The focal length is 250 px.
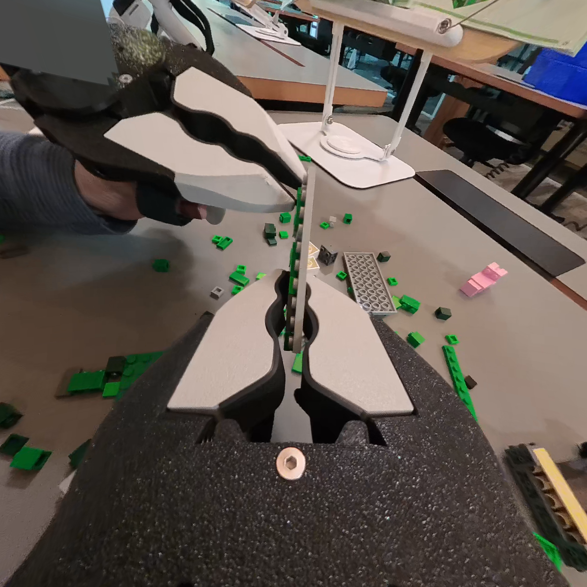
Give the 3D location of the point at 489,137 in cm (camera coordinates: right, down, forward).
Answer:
(138.2, -110.2, 173.5)

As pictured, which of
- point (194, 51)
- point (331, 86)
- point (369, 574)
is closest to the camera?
point (369, 574)

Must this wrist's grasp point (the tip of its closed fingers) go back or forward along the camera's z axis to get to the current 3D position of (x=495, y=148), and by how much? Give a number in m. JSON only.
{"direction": "forward", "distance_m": 1.544}

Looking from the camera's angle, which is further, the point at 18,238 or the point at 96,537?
the point at 18,238

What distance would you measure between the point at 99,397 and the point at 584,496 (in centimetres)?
30.3

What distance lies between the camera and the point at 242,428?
0.071m

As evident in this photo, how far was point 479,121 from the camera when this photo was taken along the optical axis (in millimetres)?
1913

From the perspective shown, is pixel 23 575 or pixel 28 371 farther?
pixel 28 371

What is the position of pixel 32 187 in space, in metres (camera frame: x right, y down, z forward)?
(-0.173, -0.070, 0.163)

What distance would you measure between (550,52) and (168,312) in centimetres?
207.0

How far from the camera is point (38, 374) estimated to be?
14.6 centimetres

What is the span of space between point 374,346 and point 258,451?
48 millimetres

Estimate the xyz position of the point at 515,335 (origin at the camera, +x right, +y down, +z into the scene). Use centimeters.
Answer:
(20.9, 4.0, 23.1)

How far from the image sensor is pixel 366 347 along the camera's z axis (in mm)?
81

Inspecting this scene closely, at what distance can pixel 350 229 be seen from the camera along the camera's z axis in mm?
294

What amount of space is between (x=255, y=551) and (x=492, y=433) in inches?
7.98

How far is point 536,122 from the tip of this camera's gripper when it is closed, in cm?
176.7

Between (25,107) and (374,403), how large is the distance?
7.90 inches

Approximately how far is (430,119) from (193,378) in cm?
400.7

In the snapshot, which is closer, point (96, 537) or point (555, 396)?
point (96, 537)

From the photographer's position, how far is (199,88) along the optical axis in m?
0.129

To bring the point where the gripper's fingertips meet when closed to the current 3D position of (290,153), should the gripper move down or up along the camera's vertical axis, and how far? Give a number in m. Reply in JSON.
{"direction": "up", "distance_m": 0.060}

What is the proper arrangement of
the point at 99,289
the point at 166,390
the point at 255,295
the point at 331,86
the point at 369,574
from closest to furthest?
the point at 369,574, the point at 166,390, the point at 255,295, the point at 99,289, the point at 331,86

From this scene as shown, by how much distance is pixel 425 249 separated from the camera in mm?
294

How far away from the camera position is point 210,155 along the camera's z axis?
11.5 cm

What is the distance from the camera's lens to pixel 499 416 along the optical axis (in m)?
0.179

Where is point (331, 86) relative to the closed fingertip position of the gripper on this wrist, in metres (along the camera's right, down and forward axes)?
(0.064, -0.342, 0.277)
